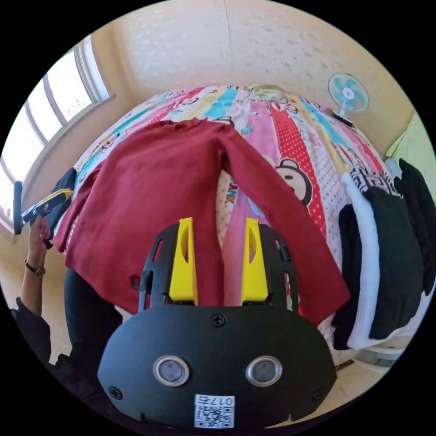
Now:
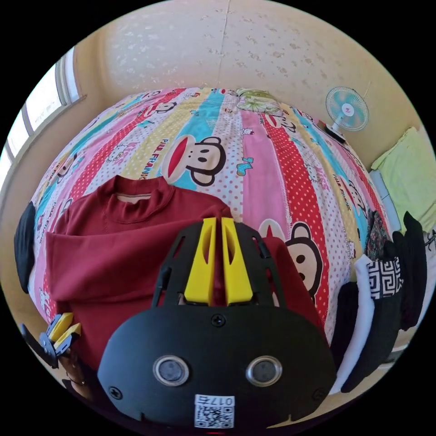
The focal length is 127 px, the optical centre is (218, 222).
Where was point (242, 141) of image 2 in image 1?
[248, 118]
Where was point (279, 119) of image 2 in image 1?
[284, 105]
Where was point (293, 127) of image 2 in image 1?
[295, 110]
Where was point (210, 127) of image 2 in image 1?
[224, 111]
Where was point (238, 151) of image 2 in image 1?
[243, 123]
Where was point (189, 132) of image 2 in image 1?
[208, 114]
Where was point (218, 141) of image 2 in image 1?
[229, 118]
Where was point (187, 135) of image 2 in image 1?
[207, 116]
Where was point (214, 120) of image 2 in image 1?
[227, 107]
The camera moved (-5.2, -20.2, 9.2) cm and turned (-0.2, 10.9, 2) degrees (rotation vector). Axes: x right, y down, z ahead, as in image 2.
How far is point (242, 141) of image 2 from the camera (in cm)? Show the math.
Match in image 1: (248, 118)
Lens distortion: too large to triangulate
Depth by eye: about 38.5 cm
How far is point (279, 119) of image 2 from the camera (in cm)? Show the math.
Match in image 1: (284, 105)
Lens distortion: too large to triangulate
Depth by eye: about 52.9 cm
